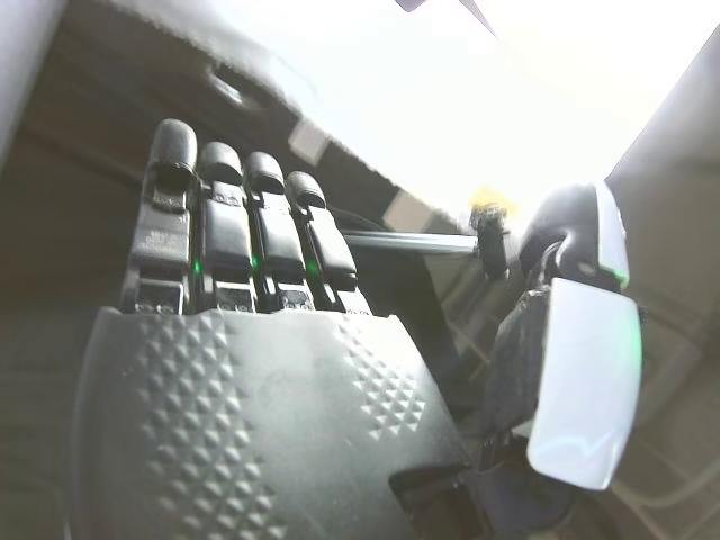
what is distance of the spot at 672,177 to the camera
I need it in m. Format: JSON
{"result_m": 1.502}
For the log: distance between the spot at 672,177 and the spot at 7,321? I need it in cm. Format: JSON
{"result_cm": 204.3}
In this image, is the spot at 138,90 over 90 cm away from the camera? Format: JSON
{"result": false}
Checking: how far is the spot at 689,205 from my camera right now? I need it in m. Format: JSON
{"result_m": 1.485}
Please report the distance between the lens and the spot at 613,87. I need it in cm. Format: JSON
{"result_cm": 65.8}
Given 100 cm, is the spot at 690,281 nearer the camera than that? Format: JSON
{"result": false}
